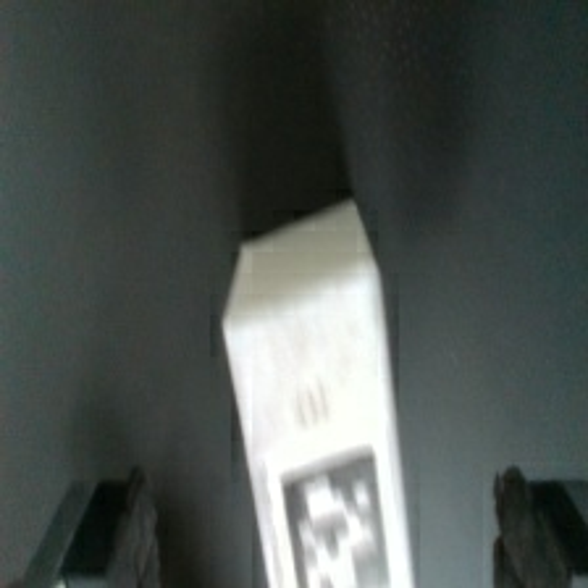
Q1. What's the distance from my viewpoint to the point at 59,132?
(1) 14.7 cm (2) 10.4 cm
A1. (2)

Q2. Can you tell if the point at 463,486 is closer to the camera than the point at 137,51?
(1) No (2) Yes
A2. (1)

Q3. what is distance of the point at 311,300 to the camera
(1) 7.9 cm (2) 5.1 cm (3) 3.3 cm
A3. (1)

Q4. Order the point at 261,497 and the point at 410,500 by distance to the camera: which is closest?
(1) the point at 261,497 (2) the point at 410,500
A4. (1)

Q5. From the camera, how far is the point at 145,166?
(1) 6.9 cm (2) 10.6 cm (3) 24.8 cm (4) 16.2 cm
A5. (2)

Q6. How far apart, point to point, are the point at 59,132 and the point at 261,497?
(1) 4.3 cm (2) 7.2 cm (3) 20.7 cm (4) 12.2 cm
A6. (2)

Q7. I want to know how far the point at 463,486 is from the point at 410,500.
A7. 1.5 cm.

